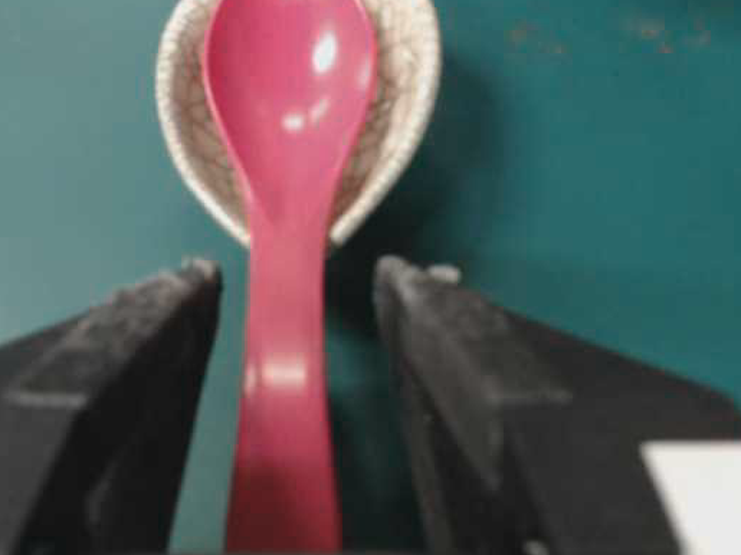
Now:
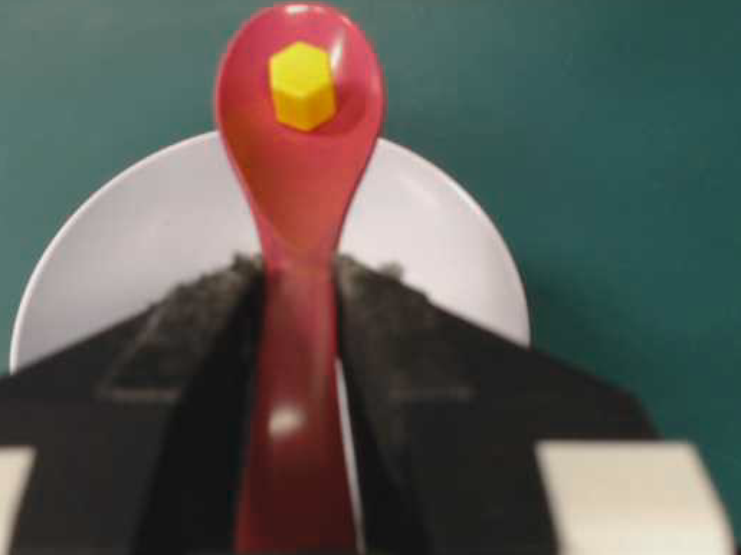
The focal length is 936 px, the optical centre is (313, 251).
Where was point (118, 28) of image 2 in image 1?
out of view
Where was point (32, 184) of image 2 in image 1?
out of view
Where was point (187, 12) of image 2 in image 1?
out of view
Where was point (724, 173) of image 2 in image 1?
out of view
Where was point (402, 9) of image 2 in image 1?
out of view
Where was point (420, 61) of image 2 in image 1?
out of view
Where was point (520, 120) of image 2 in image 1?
out of view
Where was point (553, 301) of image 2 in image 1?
out of view
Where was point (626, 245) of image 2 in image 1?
out of view
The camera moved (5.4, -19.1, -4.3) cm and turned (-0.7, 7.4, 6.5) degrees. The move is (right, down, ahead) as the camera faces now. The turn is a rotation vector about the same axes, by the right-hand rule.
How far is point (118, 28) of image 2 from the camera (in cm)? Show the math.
Same point in image 1: out of view, so can't triangulate
Depth by eye ≈ 43.7 cm
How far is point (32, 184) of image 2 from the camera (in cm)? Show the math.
Same point in image 1: out of view, so can't triangulate
Depth by eye ≈ 38.8 cm
